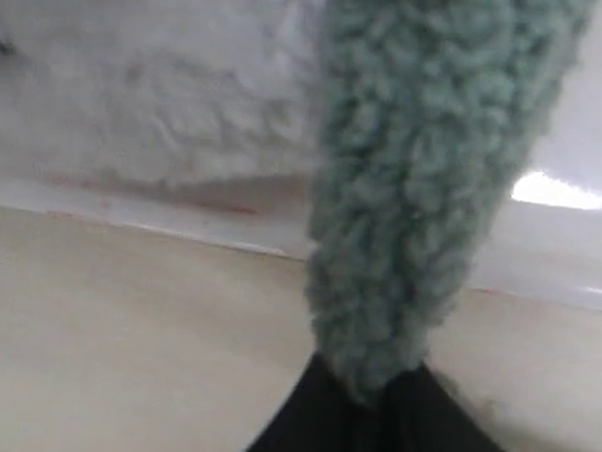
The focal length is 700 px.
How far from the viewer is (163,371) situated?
0.613ft

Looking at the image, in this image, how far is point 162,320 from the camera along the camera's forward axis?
18.8cm

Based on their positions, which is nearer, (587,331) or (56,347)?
(587,331)

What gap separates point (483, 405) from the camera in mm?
168

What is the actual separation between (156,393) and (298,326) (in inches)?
1.66

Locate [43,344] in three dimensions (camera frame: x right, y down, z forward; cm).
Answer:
(-7.0, 3.2, 19.5)

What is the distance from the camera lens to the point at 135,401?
188 mm

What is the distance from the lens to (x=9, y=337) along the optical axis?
197mm

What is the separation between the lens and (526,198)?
16.8 cm

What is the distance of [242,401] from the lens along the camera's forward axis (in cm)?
18.2

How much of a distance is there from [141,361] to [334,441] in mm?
115

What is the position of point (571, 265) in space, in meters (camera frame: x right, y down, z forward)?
(0.065, 0.009, 0.165)

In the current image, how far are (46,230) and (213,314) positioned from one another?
0.174 ft

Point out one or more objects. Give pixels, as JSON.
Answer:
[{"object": "scarf", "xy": [430, 164]}]

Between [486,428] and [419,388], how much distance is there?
81 mm

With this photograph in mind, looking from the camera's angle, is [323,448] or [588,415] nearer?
[323,448]

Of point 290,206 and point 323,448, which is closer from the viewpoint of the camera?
point 323,448

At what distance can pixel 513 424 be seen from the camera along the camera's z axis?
0.546 ft
